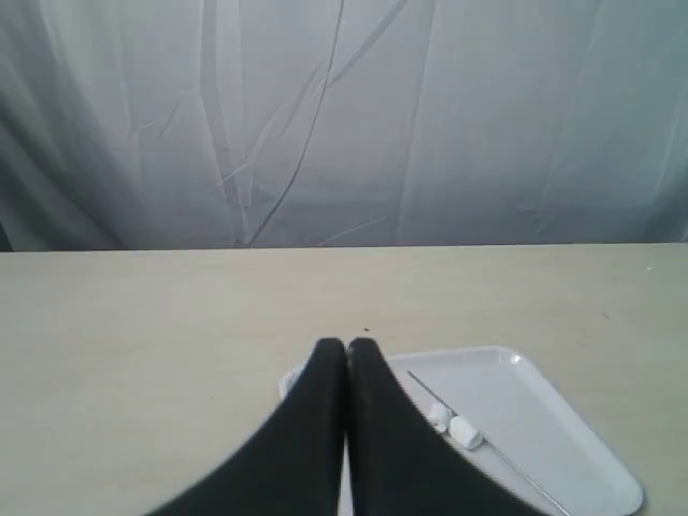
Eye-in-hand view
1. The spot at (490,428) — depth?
About 18.3 in.
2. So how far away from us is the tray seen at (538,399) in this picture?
About 19.8 in.
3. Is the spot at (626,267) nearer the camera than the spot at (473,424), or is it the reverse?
The spot at (473,424).
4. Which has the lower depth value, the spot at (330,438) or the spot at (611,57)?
The spot at (330,438).
